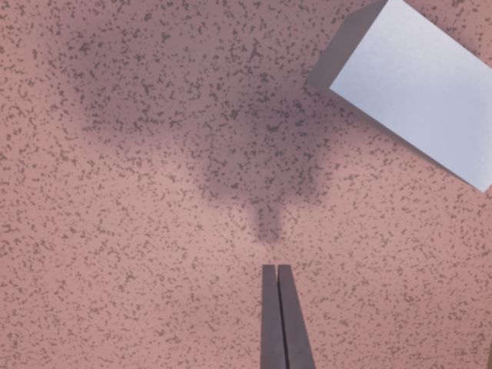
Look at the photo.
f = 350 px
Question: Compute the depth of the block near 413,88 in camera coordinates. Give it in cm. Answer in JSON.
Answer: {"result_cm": 10}

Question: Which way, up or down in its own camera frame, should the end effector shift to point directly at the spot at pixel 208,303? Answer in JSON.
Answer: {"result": "down"}

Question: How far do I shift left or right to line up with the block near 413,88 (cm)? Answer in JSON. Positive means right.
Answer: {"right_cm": 4}

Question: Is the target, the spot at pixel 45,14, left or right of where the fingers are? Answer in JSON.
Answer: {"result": "left"}

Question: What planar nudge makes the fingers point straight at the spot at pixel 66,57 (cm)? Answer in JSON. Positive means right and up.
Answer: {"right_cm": -8, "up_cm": 8}

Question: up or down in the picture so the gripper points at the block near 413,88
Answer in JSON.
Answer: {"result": "up"}

